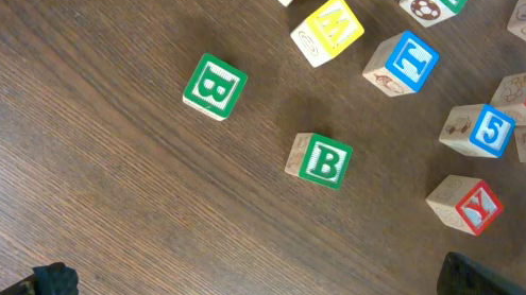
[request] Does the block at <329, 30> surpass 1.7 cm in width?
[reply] Yes.
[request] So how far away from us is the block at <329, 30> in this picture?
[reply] The camera is 21.6 cm from the block at <329, 30>.
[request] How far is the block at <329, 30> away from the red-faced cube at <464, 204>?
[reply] They're about 15.4 cm apart.
